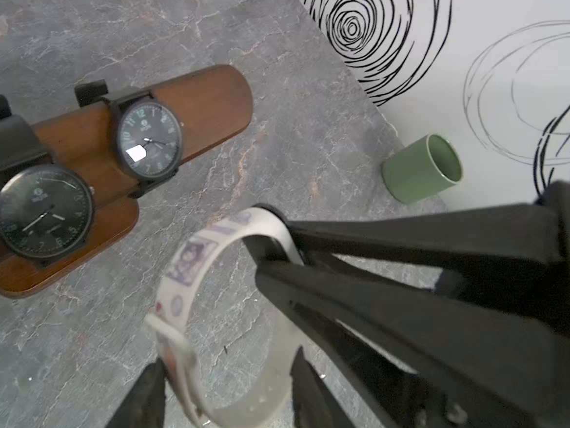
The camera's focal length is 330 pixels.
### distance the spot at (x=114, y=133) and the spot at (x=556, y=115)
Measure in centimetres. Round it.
63 cm

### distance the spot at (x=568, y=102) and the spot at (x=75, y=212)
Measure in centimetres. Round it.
66 cm

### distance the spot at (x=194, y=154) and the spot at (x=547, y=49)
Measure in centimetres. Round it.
57 cm

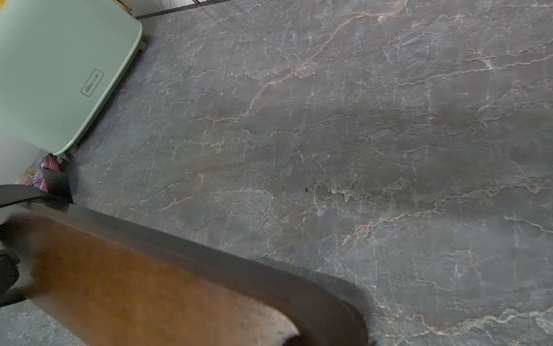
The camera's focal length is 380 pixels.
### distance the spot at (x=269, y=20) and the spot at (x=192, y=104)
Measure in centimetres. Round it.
13 cm

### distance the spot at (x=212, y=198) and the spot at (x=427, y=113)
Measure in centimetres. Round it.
22 cm

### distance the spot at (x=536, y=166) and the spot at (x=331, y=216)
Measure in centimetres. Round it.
14 cm

